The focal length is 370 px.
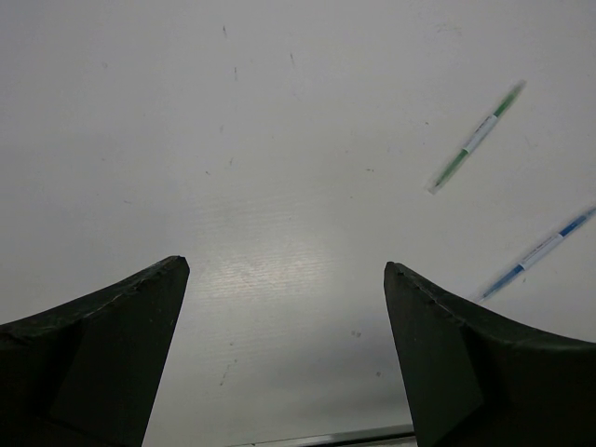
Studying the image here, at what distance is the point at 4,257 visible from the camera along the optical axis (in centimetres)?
37.5

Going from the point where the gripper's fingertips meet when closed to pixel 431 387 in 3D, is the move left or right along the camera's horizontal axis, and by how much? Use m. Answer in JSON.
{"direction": "right", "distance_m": 0.041}

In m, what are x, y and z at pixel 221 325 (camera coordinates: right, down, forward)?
(-0.073, 0.093, 0.347)

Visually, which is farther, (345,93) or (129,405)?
(345,93)

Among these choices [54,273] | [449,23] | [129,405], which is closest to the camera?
[129,405]

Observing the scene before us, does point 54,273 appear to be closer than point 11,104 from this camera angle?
Yes

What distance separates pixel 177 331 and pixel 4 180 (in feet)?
0.843

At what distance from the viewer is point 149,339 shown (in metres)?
0.115

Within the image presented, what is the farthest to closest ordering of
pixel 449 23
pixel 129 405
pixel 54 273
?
pixel 449 23 → pixel 54 273 → pixel 129 405

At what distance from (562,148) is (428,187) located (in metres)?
0.139

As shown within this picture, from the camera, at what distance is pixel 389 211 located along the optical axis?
1.171ft

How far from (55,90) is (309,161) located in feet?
0.993

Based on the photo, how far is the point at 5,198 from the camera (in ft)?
1.272

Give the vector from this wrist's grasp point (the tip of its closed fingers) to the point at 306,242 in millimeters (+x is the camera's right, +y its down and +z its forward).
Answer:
(15, -1, 207)

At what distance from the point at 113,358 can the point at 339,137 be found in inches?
12.67

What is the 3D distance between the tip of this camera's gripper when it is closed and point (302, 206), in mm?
218

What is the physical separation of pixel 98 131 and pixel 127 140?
0.036 metres

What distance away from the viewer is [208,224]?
14.43 inches

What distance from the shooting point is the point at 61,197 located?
0.383m

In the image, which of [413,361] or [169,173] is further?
[169,173]

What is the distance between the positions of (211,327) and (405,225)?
20.9 cm

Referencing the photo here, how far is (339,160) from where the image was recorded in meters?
0.371

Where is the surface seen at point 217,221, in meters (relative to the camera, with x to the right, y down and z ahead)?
(-0.081, -0.006, 0.367)

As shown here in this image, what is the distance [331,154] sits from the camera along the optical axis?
373mm

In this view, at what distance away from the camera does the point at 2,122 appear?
40.7 centimetres

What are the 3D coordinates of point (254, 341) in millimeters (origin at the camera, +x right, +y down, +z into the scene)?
(-41, 107, 342)

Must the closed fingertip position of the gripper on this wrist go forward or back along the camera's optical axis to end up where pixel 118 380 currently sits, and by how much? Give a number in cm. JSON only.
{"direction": "back", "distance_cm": 5.3}
